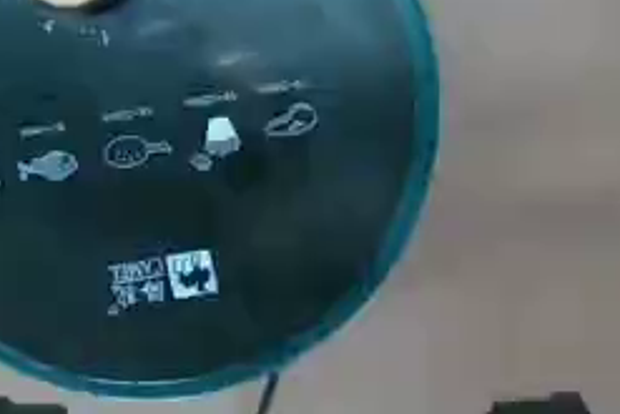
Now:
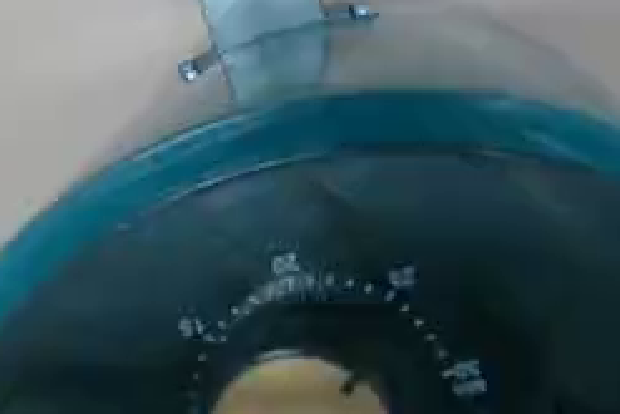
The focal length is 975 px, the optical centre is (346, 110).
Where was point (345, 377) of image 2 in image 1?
out of view
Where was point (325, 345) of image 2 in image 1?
out of view
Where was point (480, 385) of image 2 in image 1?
out of view
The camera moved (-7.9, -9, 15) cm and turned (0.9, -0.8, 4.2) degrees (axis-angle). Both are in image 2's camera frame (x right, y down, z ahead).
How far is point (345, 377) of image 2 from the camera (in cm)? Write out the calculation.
In image 1: out of view, so can't triangulate
Estimated depth ~ 15.1 cm
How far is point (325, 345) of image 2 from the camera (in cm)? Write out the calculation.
In image 1: out of view, so can't triangulate
Estimated depth ~ 15.6 cm
